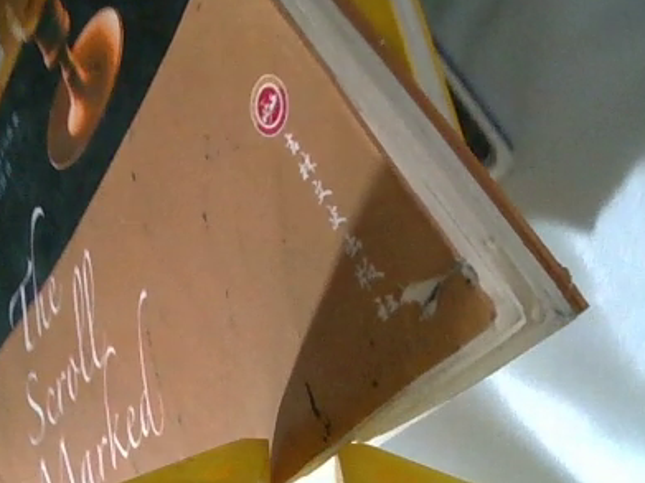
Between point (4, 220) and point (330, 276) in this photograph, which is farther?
point (4, 220)

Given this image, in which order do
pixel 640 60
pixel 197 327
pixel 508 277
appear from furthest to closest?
pixel 640 60 → pixel 197 327 → pixel 508 277

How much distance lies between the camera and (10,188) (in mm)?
150

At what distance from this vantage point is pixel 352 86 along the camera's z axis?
3.41 inches

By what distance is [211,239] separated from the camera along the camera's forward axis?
10.8cm

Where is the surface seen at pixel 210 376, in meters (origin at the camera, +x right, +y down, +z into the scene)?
(-0.019, 0.023, 0.112)

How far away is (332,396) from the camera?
0.094 m

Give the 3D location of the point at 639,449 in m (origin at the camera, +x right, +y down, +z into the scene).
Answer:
(0.065, 0.043, 0.136)

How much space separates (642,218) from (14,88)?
14.2cm

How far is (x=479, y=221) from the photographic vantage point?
8.1 cm

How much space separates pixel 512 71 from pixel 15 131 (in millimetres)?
116

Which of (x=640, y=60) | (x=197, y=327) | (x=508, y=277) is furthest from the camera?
(x=640, y=60)

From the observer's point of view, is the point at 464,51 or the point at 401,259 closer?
the point at 401,259

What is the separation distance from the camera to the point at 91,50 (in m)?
0.124

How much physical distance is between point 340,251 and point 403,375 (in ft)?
0.061

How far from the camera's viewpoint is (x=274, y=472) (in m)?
0.104

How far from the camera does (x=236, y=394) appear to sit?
108mm

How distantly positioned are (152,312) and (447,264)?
0.207 feet

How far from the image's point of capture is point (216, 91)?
10.3cm

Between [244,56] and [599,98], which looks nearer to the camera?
[244,56]

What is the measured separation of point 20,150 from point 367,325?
0.099 metres

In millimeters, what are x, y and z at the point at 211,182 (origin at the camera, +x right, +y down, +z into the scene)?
(-18, -10, 106)

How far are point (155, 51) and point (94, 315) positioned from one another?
5.6 centimetres
